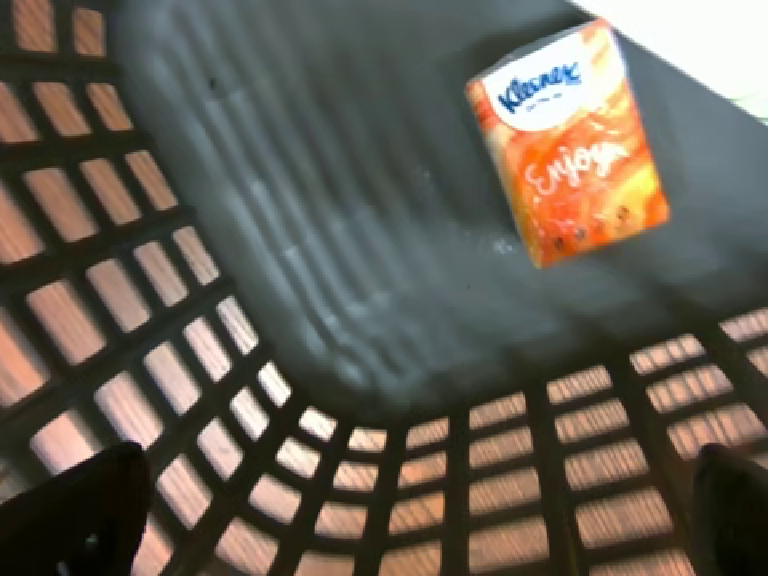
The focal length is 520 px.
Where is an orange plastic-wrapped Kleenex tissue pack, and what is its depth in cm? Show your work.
Position in the image: (554, 104)
Opposite edges: (533, 45), (607, 243)
Size in the image = √((607 − 533)² + (243 − 45)²) = 211 px
Actual size ≈ 7.5 cm
Depth = focal length × actual size ÷ size in the image = 520 × 7.5 ÷ 211 = 18.5 cm
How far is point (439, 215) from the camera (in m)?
0.225
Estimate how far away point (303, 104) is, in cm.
21.9
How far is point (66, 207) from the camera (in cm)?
17.5
